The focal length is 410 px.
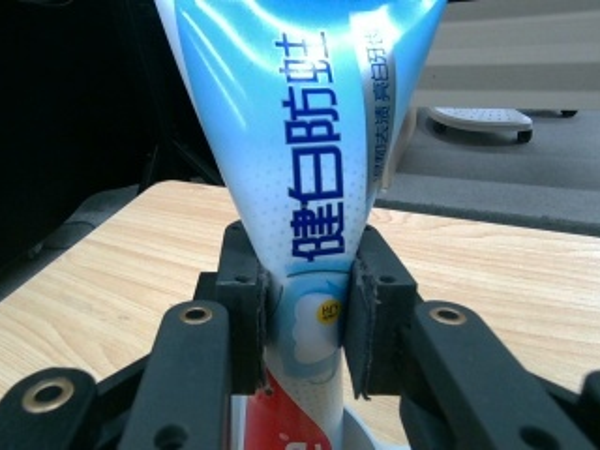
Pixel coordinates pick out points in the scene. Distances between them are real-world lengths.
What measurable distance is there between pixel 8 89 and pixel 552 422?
1429 mm

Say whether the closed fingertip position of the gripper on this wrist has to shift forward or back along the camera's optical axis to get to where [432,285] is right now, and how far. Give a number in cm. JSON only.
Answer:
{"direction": "forward", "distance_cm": 20.7}

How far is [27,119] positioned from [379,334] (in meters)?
1.432

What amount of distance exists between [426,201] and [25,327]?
55.26 inches

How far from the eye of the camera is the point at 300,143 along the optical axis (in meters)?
0.075

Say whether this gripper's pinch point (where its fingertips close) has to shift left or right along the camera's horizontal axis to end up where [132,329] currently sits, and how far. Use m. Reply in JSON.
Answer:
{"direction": "left", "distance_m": 0.129}

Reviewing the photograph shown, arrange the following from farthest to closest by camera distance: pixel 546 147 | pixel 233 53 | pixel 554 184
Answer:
1. pixel 546 147
2. pixel 554 184
3. pixel 233 53

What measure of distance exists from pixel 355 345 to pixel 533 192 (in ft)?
5.384

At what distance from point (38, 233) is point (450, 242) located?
1.401 metres

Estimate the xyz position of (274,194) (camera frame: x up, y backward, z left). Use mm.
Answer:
(6, -77, 5)

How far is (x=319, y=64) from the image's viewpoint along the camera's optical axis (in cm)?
7.4

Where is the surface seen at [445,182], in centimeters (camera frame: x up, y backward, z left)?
(16.2, -162.0, -55.2)

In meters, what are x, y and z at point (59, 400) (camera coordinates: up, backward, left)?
(-0.024, -0.052, 0.033)

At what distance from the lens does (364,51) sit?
75mm

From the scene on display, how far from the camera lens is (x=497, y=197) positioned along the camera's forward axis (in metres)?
1.501

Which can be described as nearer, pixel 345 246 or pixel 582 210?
pixel 345 246

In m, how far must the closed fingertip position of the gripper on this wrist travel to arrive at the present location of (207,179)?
1.460

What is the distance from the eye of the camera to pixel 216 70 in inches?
2.83

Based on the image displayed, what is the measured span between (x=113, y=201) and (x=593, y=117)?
2.142 m

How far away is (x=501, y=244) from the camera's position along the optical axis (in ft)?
1.153

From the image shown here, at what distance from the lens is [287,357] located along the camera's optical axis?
8.8cm

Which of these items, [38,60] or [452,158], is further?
[452,158]

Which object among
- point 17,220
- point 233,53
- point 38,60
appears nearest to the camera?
point 233,53

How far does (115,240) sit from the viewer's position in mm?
412

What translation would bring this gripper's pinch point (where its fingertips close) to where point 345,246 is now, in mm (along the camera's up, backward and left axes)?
(2, 30, -11)

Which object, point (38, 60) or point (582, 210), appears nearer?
point (38, 60)

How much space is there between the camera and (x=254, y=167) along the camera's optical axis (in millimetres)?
76
